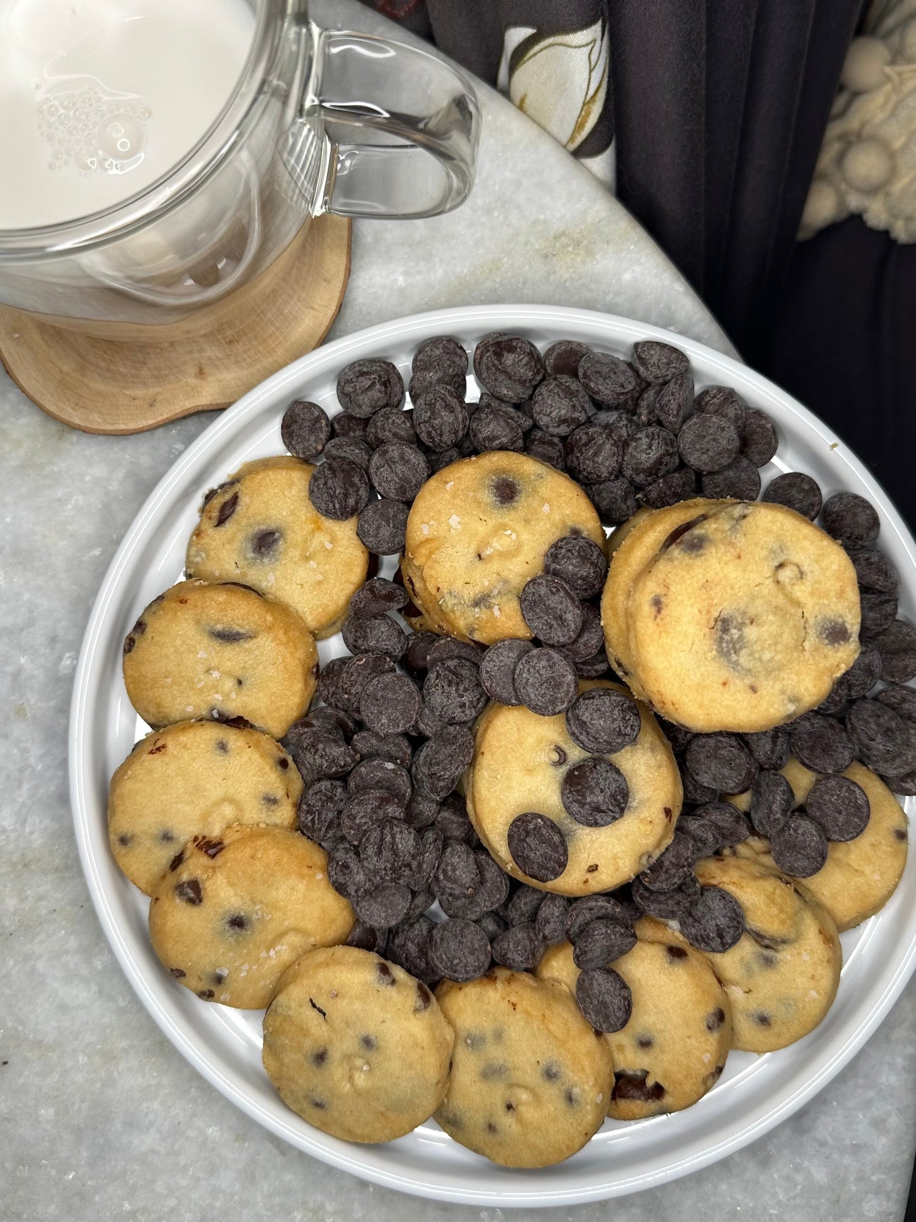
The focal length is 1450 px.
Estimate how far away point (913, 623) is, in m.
0.371
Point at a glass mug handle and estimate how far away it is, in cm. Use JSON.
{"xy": [393, 125], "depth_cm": 30.3}
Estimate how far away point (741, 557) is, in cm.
32.9
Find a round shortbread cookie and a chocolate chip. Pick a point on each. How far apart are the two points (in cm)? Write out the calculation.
Round shortbread cookie: at (744, 621), depth ≈ 32.9 cm
Chocolate chip: at (442, 760), depth ≈ 35.7 cm
Gap in the image plane ≈ 7.7 cm
Depth gap = 35.7 − 32.9 = 2.8 cm
Straight-line distance = √(gap in the image plane² + depth gap²) = √(7.7² + 2.8²) = 8.2 cm
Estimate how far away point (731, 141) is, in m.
0.423
